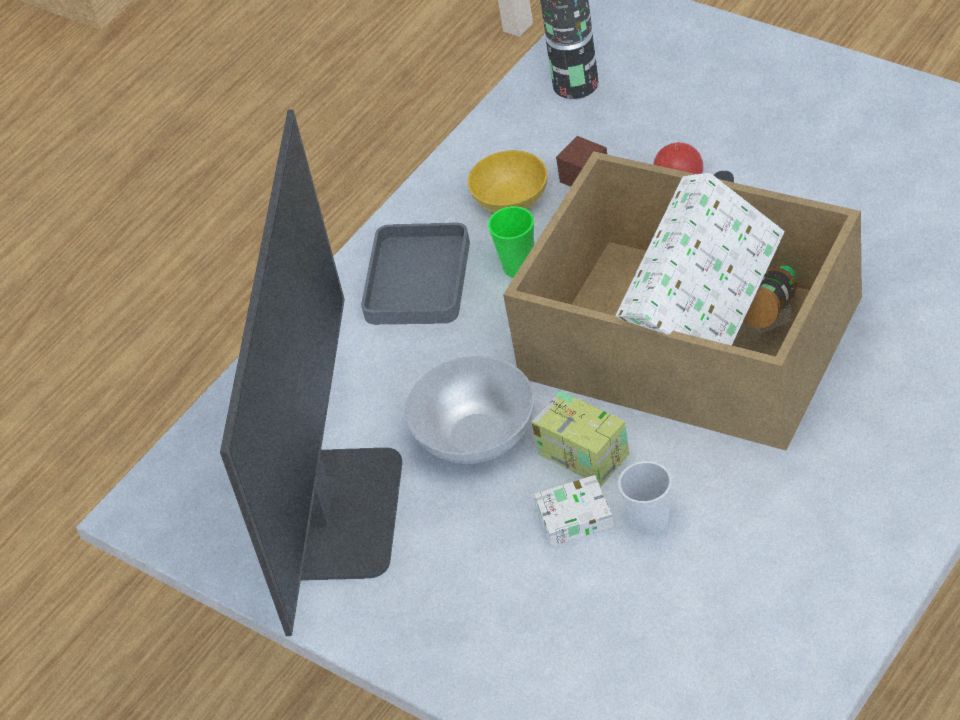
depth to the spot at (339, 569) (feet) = 9.2
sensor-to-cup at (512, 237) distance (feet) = 10.1
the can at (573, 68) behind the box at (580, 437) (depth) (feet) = 1.7
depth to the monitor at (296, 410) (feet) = 8.8
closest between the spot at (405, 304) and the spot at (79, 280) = spot at (405, 304)
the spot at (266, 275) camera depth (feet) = 8.4
